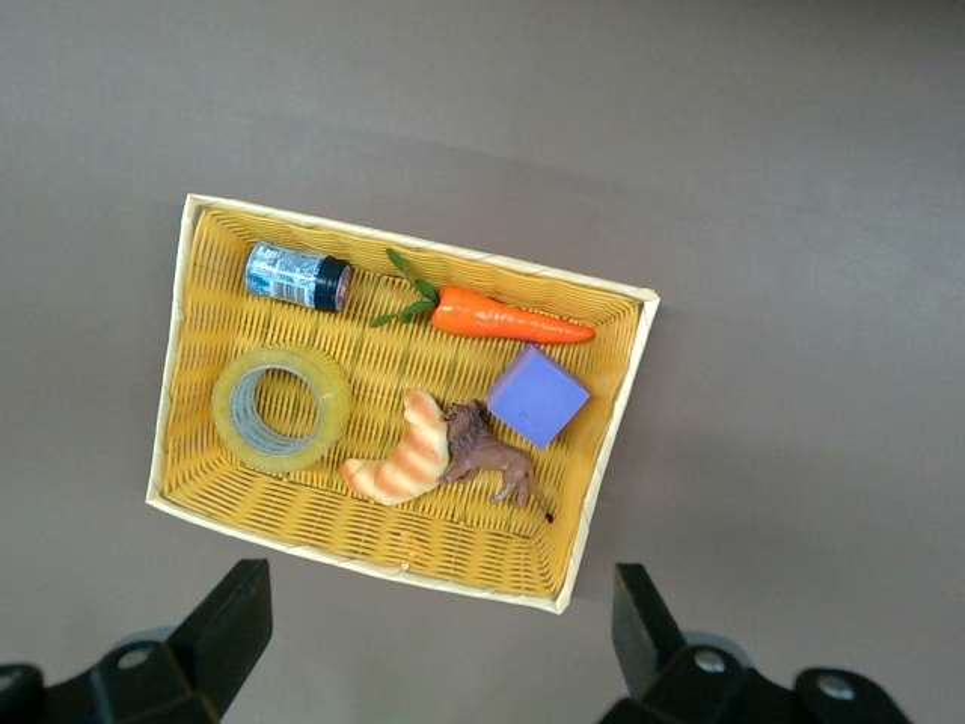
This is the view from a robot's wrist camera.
Quick sanity check: is the striped croissant closer than 6.2 inches to the end effector tips? True or false?
Answer: false
In which lateral direction, left or right, does the purple block sit relative to the gripper?
Answer: right
The yellow basket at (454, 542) closer than 40 inches to the fingertips? True or false?
Answer: true
find the forward offset of the tape from the fingertips along the tool axis
I need it in inches. Digits only.
Answer: 14.0
Is the tape positioned to the left or right of the gripper in this frame?
Answer: left
How far should the end effector advance along its axis to be level with the purple block? I need it in inches. Digits only.
Answer: 12.8
